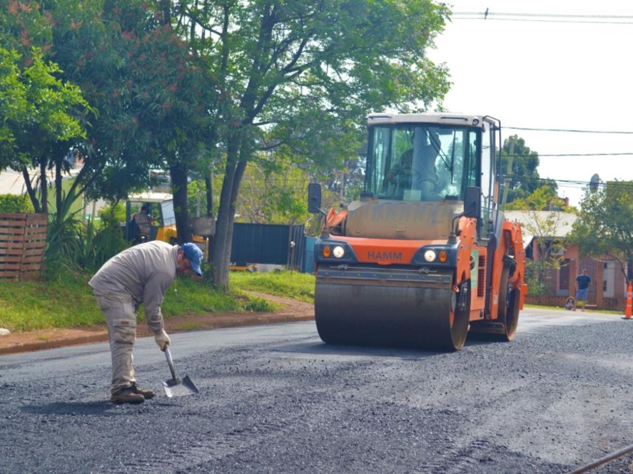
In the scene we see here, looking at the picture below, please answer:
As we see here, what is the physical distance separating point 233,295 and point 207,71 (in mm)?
5795

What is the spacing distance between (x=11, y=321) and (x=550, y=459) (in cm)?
1081

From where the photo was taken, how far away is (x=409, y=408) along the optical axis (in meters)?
8.37

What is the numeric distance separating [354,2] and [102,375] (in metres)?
13.3

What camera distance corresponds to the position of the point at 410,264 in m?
12.1

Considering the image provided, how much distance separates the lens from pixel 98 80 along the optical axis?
1864 centimetres

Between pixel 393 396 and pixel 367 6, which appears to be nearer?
pixel 393 396

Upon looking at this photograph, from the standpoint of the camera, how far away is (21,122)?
1578cm

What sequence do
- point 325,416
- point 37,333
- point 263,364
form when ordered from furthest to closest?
point 37,333, point 263,364, point 325,416

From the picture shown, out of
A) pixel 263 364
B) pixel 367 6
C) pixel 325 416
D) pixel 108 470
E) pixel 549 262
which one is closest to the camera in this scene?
pixel 108 470

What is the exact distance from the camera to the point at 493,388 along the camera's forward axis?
9740 millimetres

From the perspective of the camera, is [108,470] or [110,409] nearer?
[108,470]

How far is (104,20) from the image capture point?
64.2ft

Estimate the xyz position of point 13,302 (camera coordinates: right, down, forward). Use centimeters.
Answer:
(-518, 112, 1646)

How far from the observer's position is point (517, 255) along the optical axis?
16.3m

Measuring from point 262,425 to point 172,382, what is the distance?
71.5 inches

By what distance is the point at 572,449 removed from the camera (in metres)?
7.41

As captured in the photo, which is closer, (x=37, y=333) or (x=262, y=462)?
(x=262, y=462)

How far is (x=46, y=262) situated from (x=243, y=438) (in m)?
12.6

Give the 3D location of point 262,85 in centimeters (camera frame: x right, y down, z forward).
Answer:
(-121, -341, 2164)

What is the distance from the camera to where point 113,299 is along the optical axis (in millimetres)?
8472

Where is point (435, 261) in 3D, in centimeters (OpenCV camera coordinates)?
(149, 31, 1199)

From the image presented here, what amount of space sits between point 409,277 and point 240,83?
1118cm
